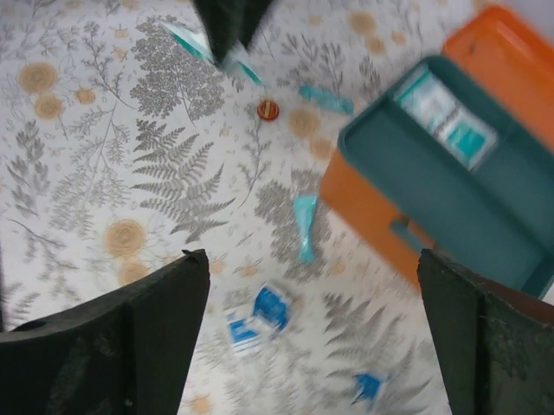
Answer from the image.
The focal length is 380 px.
distance left right from fingers to the teal packet seen at <305, 202>? Reply in plain English. The off-center distance of the teal packet seen at <305, 202> from the gripper centerline is 11 mm to the left.
By how much should the gripper move forward to bring its tips level with the teal packet seen at <305, 202>? Reply in plain English. Looking down the gripper's axis, the fingertips are behind the teal packet seen at <305, 202> by 197 mm.
